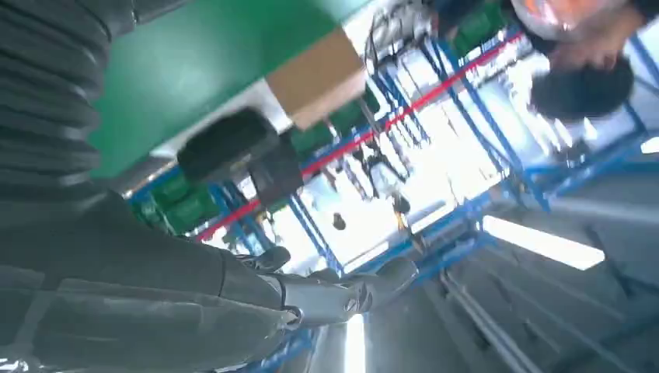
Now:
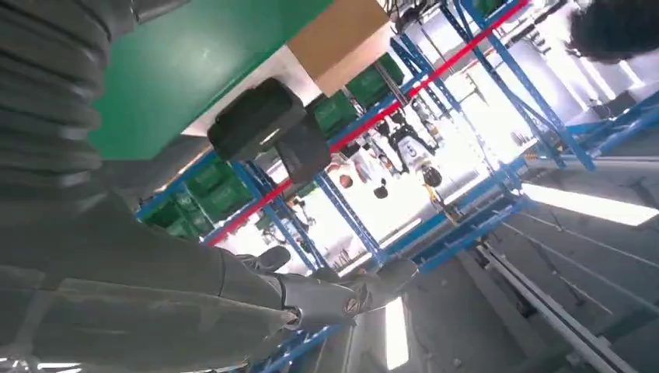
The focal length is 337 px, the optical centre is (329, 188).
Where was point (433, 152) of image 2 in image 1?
[403, 181]
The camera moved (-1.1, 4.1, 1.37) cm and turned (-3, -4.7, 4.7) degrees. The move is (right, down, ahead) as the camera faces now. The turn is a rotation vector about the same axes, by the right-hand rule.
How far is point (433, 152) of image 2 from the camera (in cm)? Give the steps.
Same point in image 1: (403, 181)
Lens distortion: small
With the camera's turn undone = (403, 181) rotated by (3, 4.7, -4.7) degrees = (431, 156)
Parallax in y = 156 − 152 = 4 px, too small to triangulate
Estimated depth ≈ 327.7 cm
